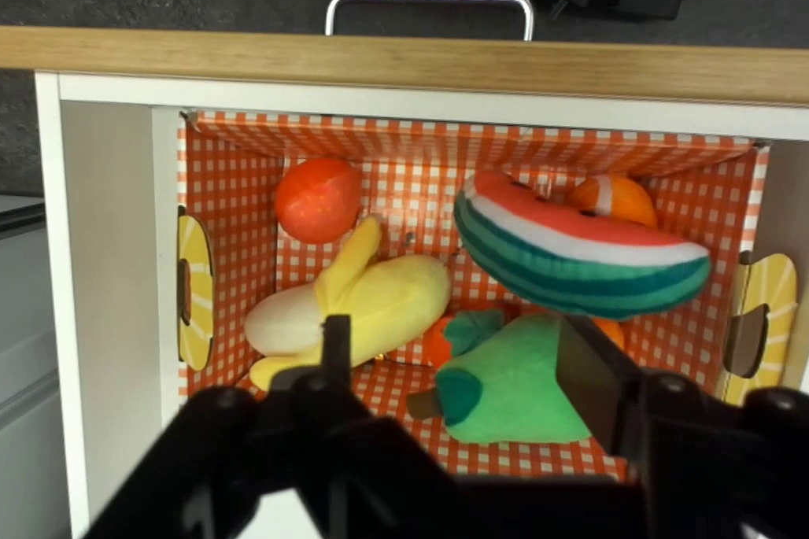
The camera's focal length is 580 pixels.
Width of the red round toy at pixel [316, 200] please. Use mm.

about 50 mm

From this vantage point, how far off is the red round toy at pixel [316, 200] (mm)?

about 327 mm

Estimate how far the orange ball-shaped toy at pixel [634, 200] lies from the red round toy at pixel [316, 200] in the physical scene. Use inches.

about 6.7 in

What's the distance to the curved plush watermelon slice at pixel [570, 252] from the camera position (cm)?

about 26.4 cm

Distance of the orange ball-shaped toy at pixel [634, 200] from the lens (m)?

about 0.304 m

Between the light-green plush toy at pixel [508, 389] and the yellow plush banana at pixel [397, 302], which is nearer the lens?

the light-green plush toy

